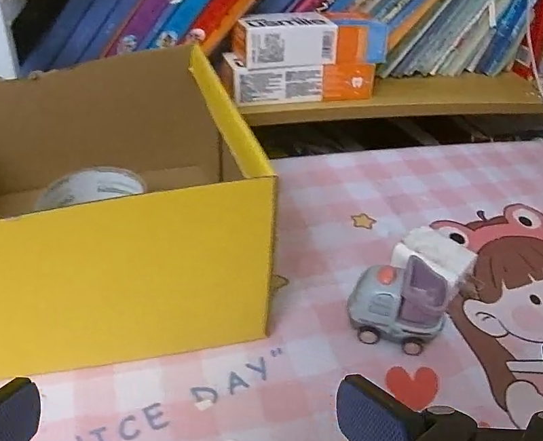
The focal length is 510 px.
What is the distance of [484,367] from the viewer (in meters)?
0.298

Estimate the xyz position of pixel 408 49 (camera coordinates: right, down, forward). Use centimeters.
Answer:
(16.4, -19.8, 55.2)

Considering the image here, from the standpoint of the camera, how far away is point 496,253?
39.0cm

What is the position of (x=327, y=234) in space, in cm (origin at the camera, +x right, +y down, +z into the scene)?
(4.4, 1.1, 39.7)

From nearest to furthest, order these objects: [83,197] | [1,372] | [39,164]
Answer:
[1,372] < [83,197] < [39,164]

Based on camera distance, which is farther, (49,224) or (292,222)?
(292,222)

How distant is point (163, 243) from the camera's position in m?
0.240

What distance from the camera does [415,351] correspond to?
0.997ft

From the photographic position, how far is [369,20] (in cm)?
48.4

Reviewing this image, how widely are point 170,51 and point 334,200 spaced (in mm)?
185

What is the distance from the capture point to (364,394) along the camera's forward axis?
0.116m

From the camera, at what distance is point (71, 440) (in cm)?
24.1

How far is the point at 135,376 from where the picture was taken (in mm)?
281

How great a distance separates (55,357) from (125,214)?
0.109 metres

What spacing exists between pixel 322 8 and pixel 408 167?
0.185 m

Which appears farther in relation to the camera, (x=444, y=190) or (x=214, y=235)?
(x=444, y=190)

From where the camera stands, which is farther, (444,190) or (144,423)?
(444,190)

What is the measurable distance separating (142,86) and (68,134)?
3.02 inches

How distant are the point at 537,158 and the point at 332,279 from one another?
1.108 feet

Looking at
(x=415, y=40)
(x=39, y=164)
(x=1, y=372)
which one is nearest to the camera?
(x=1, y=372)

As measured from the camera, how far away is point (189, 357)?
295 millimetres

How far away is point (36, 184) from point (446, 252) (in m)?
0.348

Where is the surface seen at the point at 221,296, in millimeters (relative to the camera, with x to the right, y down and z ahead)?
(-27, 42, 274)
